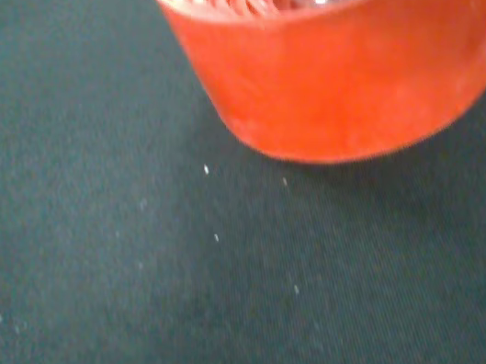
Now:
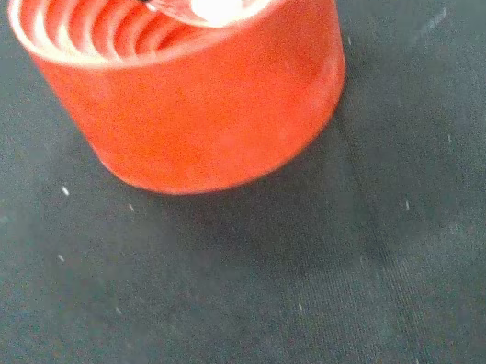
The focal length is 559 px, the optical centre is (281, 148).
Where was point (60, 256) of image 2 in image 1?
[215, 237]
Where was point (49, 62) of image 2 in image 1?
[208, 16]
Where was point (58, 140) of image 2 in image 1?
[186, 119]
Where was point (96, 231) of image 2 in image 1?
[250, 208]
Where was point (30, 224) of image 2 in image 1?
[174, 206]
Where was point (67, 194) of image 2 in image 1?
[208, 173]
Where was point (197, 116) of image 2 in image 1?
[374, 66]
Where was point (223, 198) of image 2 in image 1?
[390, 164]
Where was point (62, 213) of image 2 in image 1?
[208, 192]
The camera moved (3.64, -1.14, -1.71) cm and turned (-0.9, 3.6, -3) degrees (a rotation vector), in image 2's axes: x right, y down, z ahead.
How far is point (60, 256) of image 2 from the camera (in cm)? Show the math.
Match in image 1: (215, 237)
Lens distortion: small
With the camera's turn undone = (215, 237) rotated by (0.9, -3.6, 3) degrees = (175, 224)
Shift in x = 175 − 60 = 115 px
Pixels from centre = 175 − 281 = -106 px
Depth = (focal length × move right − pixels from centre × move ahead) ÷ shift = (559 × 3.64 − (-106) × (-1.71)) ÷ 115 = (2034.76 − 181.26) ÷ 115 = 1853.5 ÷ 115 = 16.1 cm
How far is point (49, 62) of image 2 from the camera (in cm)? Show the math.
Match in image 1: (208, 16)
Lens distortion: small
With the camera's turn undone = (208, 16) rotated by (0.9, -3.6, 3) degrees = (179, 1)
Shift in x = 179 − 49 = 130 px
Pixels from centre = 179 − 281 = -102 px
Depth = (focal length × move right − pixels from centre × move ahead) ÷ shift = (559 × 3.64 − (-102) × (-1.71)) ÷ 130 = (2034.76 − 174.42) ÷ 130 = 1860.34 ÷ 130 = 14.3 cm
